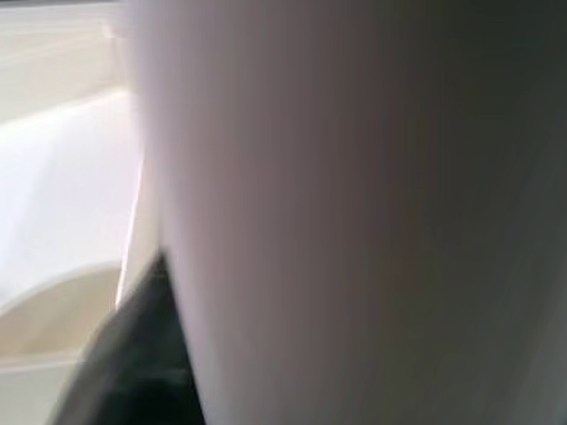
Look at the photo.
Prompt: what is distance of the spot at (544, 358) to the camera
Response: around 2.5 in

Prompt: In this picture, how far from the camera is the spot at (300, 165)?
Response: around 2.1 in

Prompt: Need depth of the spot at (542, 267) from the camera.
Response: around 2.4 in

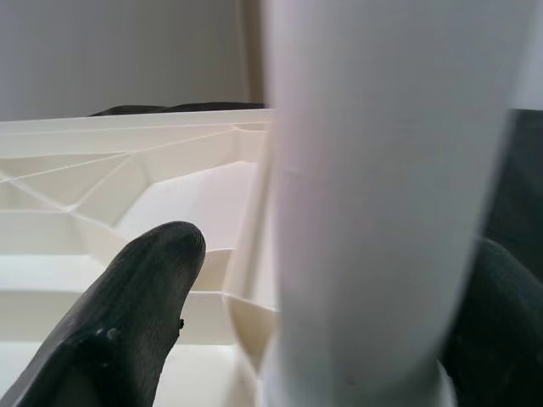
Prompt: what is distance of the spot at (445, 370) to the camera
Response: around 2.5 in

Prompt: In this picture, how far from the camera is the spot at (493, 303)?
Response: around 2.3 in

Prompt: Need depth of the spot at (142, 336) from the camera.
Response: around 2.4 in

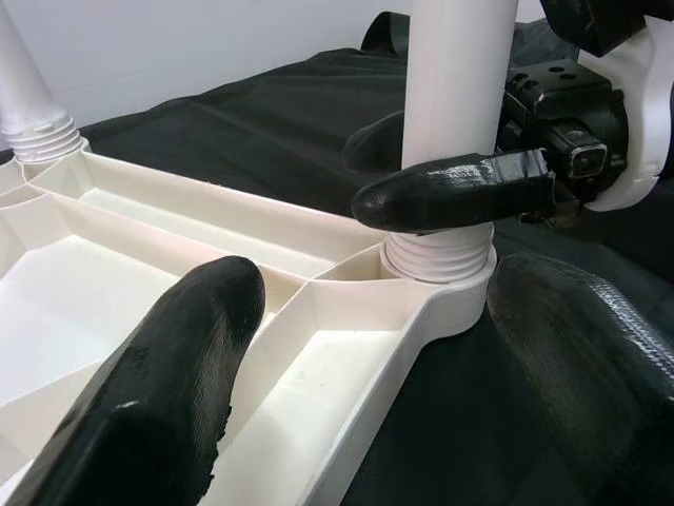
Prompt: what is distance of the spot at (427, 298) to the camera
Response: around 7.2 in

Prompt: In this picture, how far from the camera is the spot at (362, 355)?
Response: around 7.7 in

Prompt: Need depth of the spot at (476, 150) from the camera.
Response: around 6.3 in

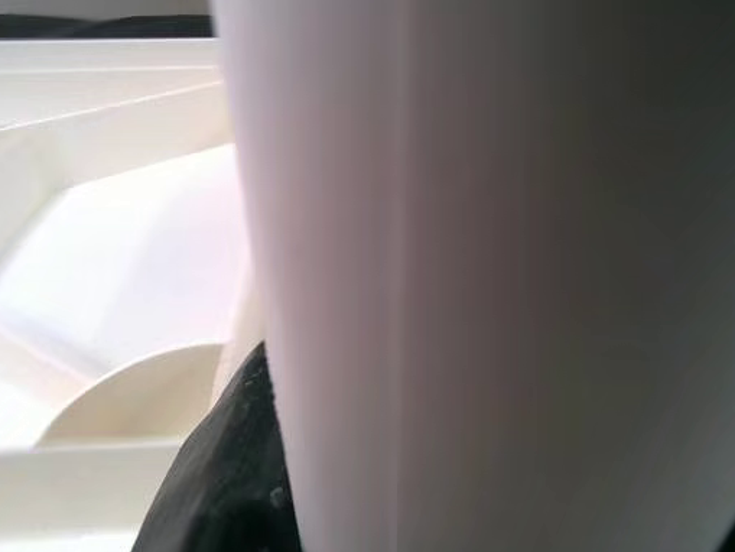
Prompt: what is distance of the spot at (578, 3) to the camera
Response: around 1.5 in

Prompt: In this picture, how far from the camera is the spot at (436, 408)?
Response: around 2.2 in

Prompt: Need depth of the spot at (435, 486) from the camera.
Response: around 2.4 in

